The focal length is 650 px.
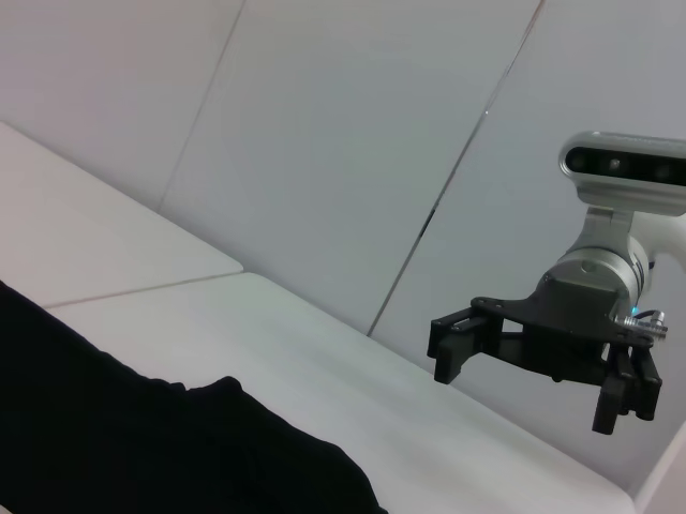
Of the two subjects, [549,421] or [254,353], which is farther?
[549,421]

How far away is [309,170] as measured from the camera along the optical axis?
901 mm

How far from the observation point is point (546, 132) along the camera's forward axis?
0.804 meters

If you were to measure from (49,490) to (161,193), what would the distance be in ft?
2.139

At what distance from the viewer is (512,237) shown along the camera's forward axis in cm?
82.8

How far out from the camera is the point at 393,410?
0.698 m

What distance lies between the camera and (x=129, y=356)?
0.550 metres

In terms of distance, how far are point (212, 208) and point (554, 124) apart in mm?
478

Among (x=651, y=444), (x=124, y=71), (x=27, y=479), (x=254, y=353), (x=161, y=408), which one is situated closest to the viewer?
(x=27, y=479)

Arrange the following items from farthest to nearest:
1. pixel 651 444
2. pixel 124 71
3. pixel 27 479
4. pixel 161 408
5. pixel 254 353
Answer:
pixel 124 71 > pixel 651 444 > pixel 254 353 > pixel 161 408 > pixel 27 479

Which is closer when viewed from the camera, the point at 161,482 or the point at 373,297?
the point at 161,482

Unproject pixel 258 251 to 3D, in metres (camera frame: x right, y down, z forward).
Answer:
(-0.111, -0.014, 0.936)

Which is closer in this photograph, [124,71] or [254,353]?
[254,353]

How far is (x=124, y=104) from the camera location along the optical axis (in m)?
0.975

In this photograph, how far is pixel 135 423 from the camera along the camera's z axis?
1.498ft

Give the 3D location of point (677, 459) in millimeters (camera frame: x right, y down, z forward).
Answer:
(1143, 668, 2203)

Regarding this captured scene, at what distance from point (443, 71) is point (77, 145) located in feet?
1.840

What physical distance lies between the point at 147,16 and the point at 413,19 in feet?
1.277

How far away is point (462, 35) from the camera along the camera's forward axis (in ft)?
2.705

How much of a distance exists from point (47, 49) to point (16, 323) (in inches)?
25.61

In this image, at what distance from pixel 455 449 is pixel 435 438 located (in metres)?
0.022

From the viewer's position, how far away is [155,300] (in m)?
0.678

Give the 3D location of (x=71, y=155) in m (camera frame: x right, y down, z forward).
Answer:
(-0.406, -0.161, 1.011)
